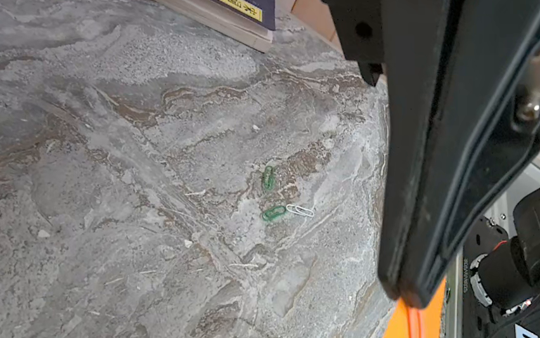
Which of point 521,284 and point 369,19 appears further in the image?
point 521,284

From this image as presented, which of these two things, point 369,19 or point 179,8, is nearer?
point 369,19

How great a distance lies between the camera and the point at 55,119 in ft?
1.207

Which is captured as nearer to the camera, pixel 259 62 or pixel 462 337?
pixel 462 337

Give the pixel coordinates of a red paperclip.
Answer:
[415, 330]

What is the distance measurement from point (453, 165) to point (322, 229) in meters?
0.313

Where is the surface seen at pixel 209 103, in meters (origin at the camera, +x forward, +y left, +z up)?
(0.433, 0.049, 0.052)

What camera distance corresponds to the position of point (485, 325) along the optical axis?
378 millimetres

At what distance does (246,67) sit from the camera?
48.1 centimetres

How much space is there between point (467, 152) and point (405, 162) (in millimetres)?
14

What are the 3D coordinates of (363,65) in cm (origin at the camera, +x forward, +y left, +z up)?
(15.2, -3.3, 3.3)

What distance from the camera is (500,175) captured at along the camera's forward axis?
0.357ft

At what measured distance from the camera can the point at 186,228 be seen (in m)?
0.350

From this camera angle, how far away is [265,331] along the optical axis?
319 millimetres

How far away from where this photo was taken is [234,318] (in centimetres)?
31.9

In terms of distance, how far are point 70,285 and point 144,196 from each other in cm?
7.9

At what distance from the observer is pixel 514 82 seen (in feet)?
0.285

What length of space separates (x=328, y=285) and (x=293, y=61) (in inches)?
10.23
